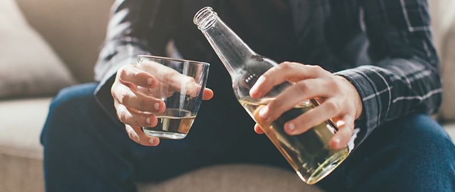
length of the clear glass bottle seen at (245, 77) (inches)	9
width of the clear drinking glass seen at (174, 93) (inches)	4
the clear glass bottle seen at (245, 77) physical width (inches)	2
